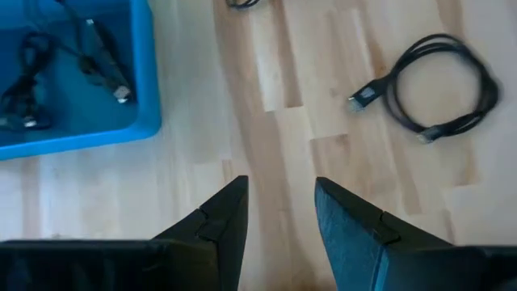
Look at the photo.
Still short of the blue bin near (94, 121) after the jaws advance 13 inches straight ahead?

no

Need the left-right offset of the blue bin wrt the fingertips.

To be in line with the blue bin, the fingertips should slide 8.1 inches left.

